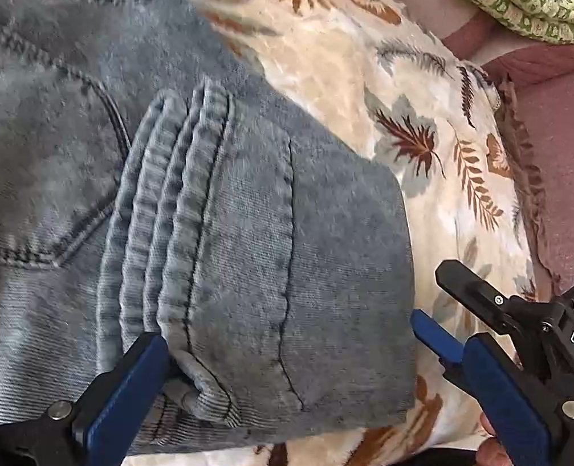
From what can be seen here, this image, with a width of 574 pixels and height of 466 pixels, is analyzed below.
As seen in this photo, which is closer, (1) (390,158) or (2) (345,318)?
(2) (345,318)

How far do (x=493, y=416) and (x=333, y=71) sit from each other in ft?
0.96

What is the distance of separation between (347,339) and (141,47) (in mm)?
208

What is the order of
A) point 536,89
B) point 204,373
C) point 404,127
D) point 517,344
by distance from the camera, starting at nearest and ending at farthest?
point 204,373
point 517,344
point 404,127
point 536,89

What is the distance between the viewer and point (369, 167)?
0.24 meters

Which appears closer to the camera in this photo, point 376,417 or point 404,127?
point 376,417

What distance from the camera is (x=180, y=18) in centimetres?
18.2

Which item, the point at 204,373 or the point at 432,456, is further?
the point at 432,456

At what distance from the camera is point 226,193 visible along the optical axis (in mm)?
166

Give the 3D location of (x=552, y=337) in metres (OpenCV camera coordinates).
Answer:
(0.130, 0.052, 0.130)

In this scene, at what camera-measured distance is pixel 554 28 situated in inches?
19.79

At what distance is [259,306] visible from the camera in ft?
0.54

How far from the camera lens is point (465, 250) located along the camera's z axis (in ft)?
1.17

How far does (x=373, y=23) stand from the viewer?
0.41 meters

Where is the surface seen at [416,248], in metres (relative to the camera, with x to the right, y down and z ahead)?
(0.113, 0.014, 0.291)

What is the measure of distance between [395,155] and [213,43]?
0.689 ft

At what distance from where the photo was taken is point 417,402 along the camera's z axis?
236 mm

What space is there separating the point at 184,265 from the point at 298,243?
0.220 feet

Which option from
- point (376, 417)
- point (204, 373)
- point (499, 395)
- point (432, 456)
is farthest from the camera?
point (432, 456)

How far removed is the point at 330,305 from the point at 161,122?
13.2 cm

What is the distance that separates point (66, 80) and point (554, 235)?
30.97 inches

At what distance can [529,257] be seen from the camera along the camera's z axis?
0.52 m

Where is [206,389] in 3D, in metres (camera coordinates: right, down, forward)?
(-0.033, 0.063, 0.128)
